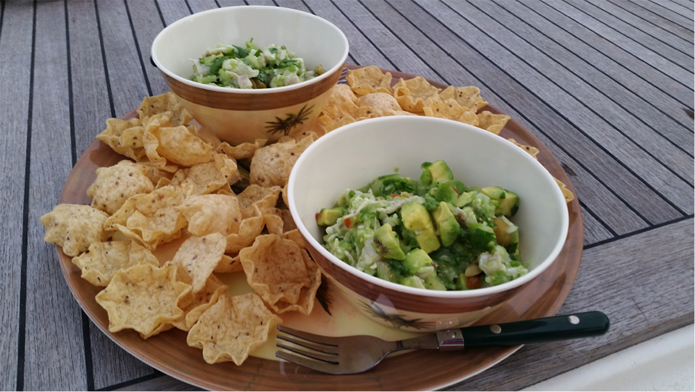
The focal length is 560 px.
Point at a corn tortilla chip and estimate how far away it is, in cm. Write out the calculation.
Position in the image: (144, 299)
Edges: (102, 307), (191, 287)
Span in the image = √((191 - 102)² + (307 - 287)²) = 91 px
Physical span ≈ 5.0 cm
Depth = focal length × physical span / span in the image = 560 × 5.0 / 91 = 30.8 cm
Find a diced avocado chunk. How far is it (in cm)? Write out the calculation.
Position in the image: (445, 224)
Edges: (440, 202), (450, 245)
Span in the image = √((450 - 440)² + (245 - 202)²) = 44 px
Physical span ≈ 2.3 cm
Depth = focal length × physical span / span in the image = 560 × 2.3 / 44 = 29.3 cm
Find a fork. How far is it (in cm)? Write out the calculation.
Position in the image: (445, 339)
Edges: (278, 356), (609, 325)
Span in the image = √((609 - 278)² + (356 - 325)²) = 332 px
Physical span ≈ 16.9 cm
Depth = focal length × physical span / span in the image = 560 × 16.9 / 332 = 28.5 cm
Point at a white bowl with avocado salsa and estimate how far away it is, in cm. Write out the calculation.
Position in the image: (425, 218)
Edges: (288, 198), (563, 241)
Span in the image = √((563 - 288)² + (241 - 198)²) = 278 px
Physical span ≈ 15.5 cm
Depth = focal length × physical span / span in the image = 560 × 15.5 / 278 = 31.2 cm
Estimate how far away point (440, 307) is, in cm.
26.5
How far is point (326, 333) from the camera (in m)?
0.304
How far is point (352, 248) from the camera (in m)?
0.301
